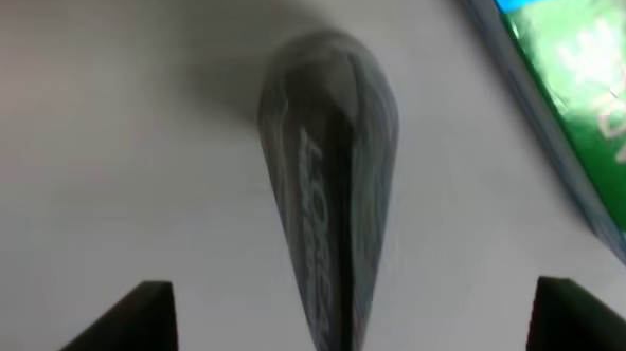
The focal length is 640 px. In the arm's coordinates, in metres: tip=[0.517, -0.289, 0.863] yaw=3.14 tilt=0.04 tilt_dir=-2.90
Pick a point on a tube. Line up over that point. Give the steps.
Tube: at (334, 218)
Spot straight below the gripper: (355, 284)
Offset right in the picture ≈ -0.005 m
Offset up in the picture ≈ 0.016 m
Picture right, in the arm's axes = (cos(yaw), sin(yaw)) = (cos(3.14), sin(3.14)) = (-1.000, 0.002)
Picture up, in the arm's axes = (-sin(yaw), cos(yaw)) = (-0.002, -1.000)
Move = offset right × picture right + offset up × picture up = -0.005 × (-1.000, 0.002) + 0.016 × (-0.002, -1.000) = (0.005, -0.016) m
Goal = tip + move = (0.517, -0.289) + (0.005, -0.016) = (0.522, -0.305) m
Length of the move = √(0.005² + (-0.016)²) = 0.017 m
Lined up before moving (within 0.02 m)? 0.017 < 0.02, so yes
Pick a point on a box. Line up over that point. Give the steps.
Box: at (571, 60)
Spot straight below the gripper: (355, 284)
Offset right in the picture ≈ 0.073 m
Offset up in the picture ≈ 0.029 m
Picture right, in the arm's axes = (cos(yaw), sin(yaw)) = (cos(3.14), sin(3.14)) = (-1.000, 0.002)
Picture up, in the arm's axes = (-sin(yaw), cos(yaw)) = (-0.002, -1.000)
Move = offset right × picture right + offset up × picture up = 0.073 × (-1.000, 0.002) + 0.029 × (-0.002, -1.000) = (-0.073, -0.029) m
Goal = tip + move = (0.517, -0.289) + (-0.073, -0.029) = (0.444, -0.318) m
Length of the move = √((-0.073)² + (-0.029)²) = 0.079 m
Lined up before moving (within 0.02 m)? 0.079 ≥ 0.02, so no
